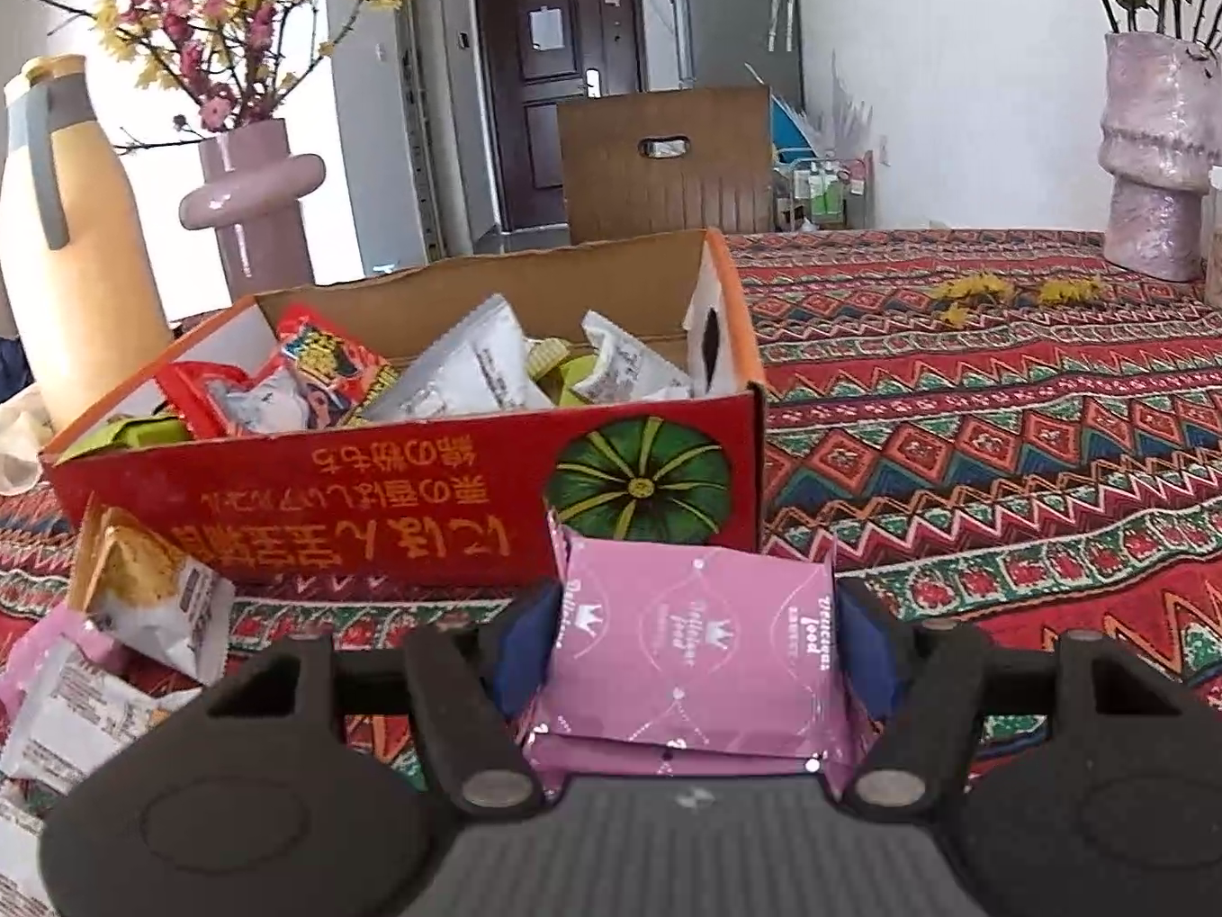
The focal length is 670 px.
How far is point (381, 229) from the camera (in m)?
2.792
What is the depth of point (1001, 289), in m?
0.447
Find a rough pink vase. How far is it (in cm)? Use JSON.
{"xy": [1162, 107], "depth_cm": 44.2}
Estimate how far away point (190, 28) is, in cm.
32.3
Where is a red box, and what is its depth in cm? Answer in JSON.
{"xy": [442, 501], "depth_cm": 20.5}
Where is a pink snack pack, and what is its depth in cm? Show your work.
Location: (692, 660)
Edge pixels: (553, 651), (837, 660)
Size in pixels = √((837 − 553)² + (660 − 651)²) = 284 px
True size ≈ 4.9 cm
Distance from the camera = focal length × true size / size in pixels = 670 × 4.9 / 284 = 11.6 cm
